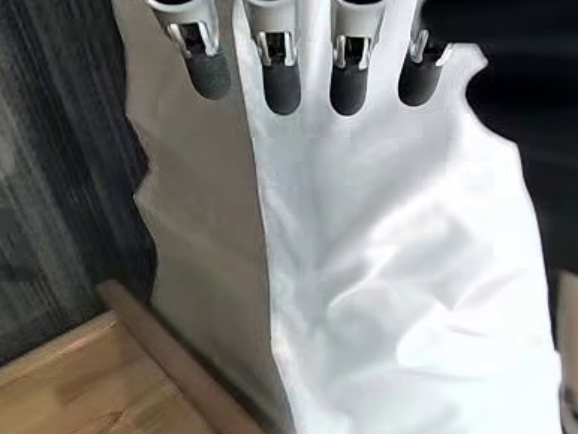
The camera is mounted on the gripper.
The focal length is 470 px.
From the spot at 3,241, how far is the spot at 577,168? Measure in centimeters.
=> Measured point to point, the spot at 3,241 and the spot at 577,168 are 78.6 cm apart.
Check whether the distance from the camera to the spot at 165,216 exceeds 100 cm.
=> No.
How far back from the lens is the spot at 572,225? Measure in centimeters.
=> In this image, the depth of the spot at 572,225 is roughly 6.0 cm.
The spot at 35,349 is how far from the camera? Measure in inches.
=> The camera sees the spot at 35,349 at a depth of 31.8 in.
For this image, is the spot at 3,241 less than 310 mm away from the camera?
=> No.
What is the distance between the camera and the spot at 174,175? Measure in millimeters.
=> Along the camera's viewing axis, the spot at 174,175 is 508 mm out.
